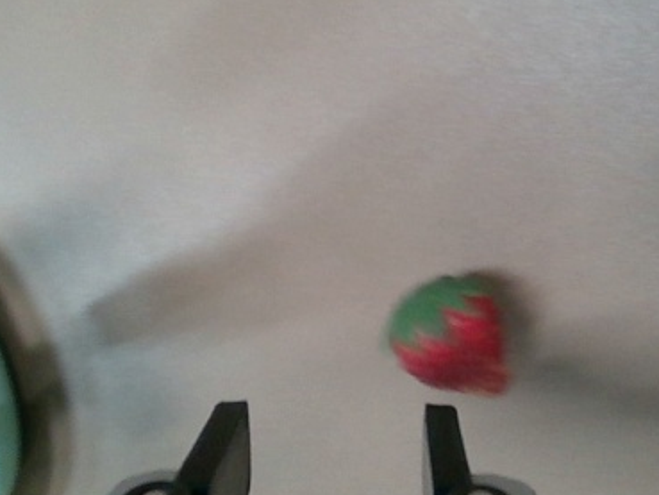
- How much farther from the viewer is the spot at 266,83 than the spot at 579,354? Tell me briefly.
- Just about 4.4 cm.
- Range to the spot at 433,33? Tell me briefly.
- It's about 18.4 cm away.
- How much more distant from the viewpoint is the spot at 113,383 than the spot at 504,251? Tell me briefly.
- Just about 15.1 cm.
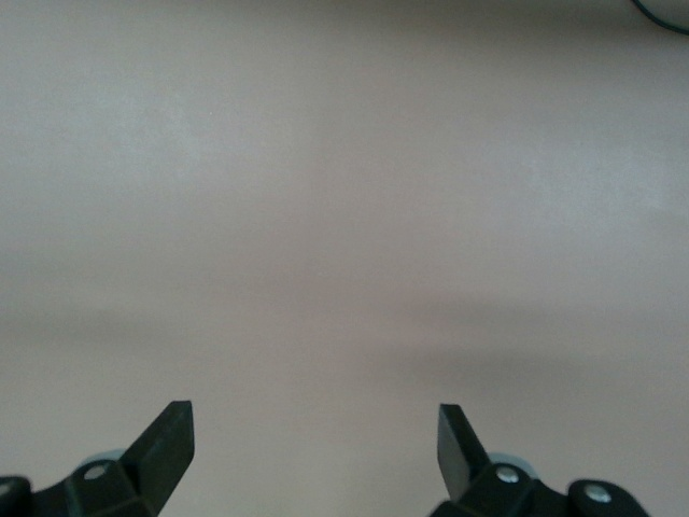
- Range to the spot at 441,32? Tell me briefly.
- It's about 53.4 cm away.
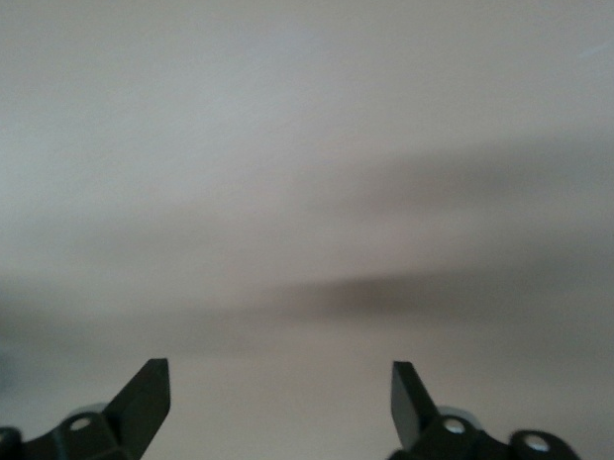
- Range to the spot at 23,313? Tell me briefly.
- It's about 30.3 cm away.
